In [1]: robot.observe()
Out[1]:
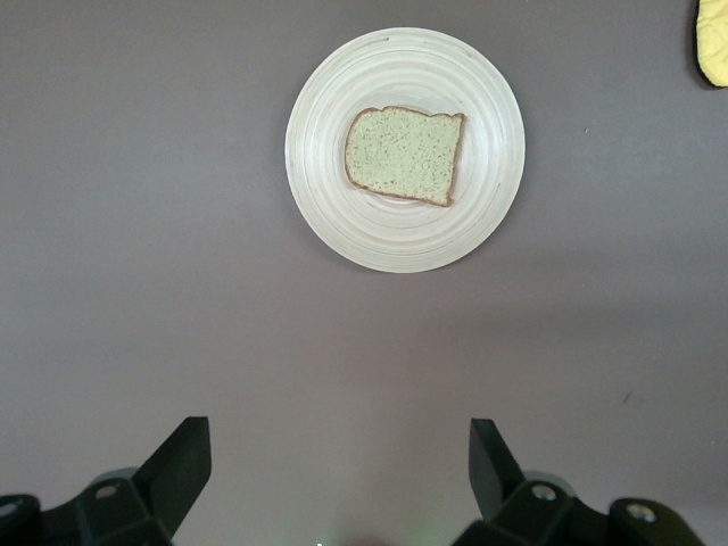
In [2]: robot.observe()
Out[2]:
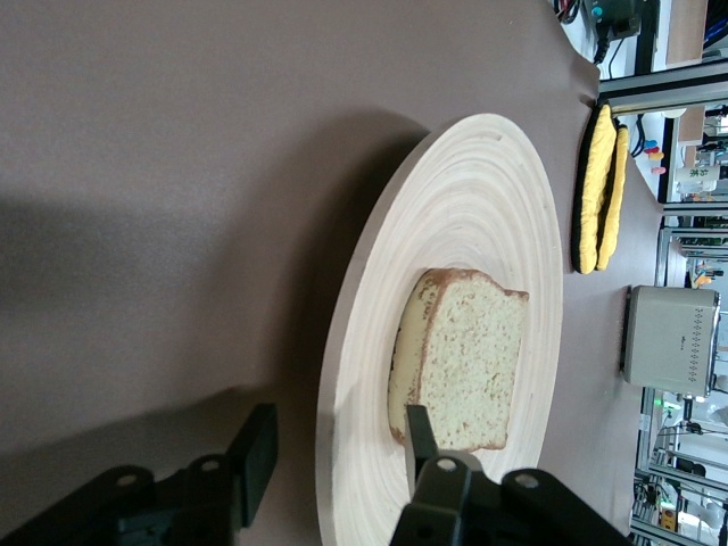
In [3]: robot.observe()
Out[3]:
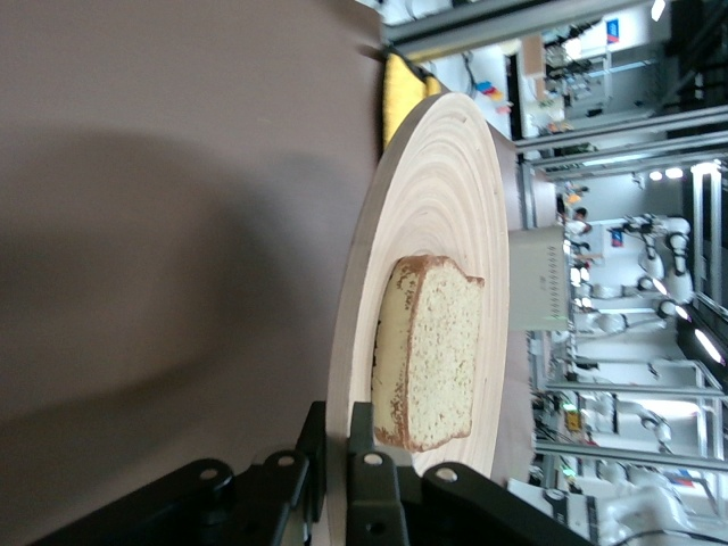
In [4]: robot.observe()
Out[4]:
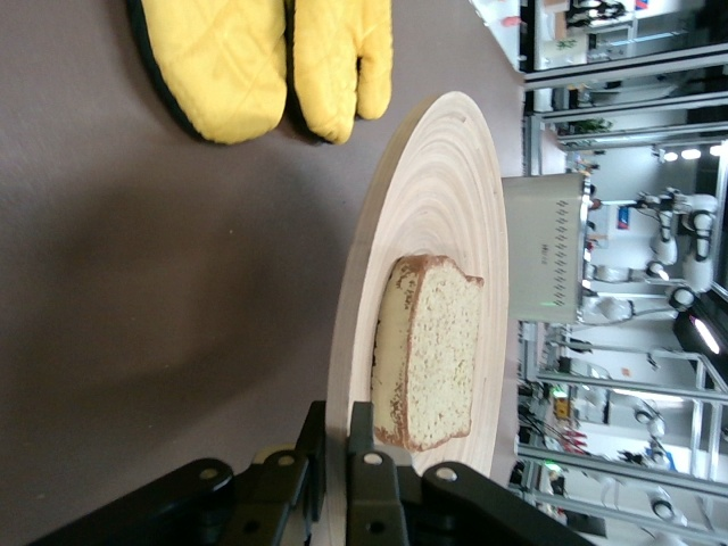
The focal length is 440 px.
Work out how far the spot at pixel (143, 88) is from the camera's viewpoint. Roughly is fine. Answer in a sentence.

The spot at pixel (143, 88) appears at a camera distance of 190 mm.

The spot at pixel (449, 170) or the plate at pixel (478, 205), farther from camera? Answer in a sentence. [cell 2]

Of the spot at pixel (449, 170) and the plate at pixel (478, 205), the one with the larger depth is the plate at pixel (478, 205).

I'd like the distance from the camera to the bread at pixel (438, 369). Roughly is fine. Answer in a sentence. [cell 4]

The bread at pixel (438, 369) lies at roughly 236 mm from the camera.

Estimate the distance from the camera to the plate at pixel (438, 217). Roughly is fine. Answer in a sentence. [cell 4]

The plate at pixel (438, 217) lies at roughly 264 mm from the camera.

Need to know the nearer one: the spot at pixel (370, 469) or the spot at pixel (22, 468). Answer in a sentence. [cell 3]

Looking at the spot at pixel (370, 469) and the spot at pixel (22, 468), what sits nearer the lens is the spot at pixel (370, 469).

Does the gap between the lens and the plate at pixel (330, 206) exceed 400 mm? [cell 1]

yes

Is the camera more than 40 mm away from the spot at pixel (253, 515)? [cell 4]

yes

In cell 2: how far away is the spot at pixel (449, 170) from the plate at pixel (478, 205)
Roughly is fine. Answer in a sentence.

distance from the plate at pixel (478, 205) to the spot at pixel (449, 170) is roughly 60 mm

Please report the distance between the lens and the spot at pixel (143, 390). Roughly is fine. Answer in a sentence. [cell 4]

The estimated depth of the spot at pixel (143, 390) from the camera is 194 mm.

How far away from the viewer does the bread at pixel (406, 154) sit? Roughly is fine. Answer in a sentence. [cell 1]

Along the camera's viewing axis, the bread at pixel (406, 154) is 567 mm out.

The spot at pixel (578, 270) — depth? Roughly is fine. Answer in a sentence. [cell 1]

The camera sees the spot at pixel (578, 270) at a depth of 603 mm.

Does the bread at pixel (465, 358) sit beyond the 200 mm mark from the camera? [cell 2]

yes

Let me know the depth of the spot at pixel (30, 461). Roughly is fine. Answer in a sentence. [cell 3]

In camera coordinates, the spot at pixel (30, 461) has a depth of 175 mm.

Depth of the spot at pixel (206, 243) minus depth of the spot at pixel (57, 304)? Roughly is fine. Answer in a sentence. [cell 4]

Taking the spot at pixel (57, 304) as the reference, the spot at pixel (206, 243) is farther away by 64 mm.

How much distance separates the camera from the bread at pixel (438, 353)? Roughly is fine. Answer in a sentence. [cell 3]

The camera sees the bread at pixel (438, 353) at a depth of 237 mm.

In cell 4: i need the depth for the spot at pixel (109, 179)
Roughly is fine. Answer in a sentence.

Measured from the camera, the spot at pixel (109, 179) is 177 mm away.

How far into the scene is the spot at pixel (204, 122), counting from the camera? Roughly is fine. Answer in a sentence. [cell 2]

The estimated depth of the spot at pixel (204, 122) from the camera is 156 mm.

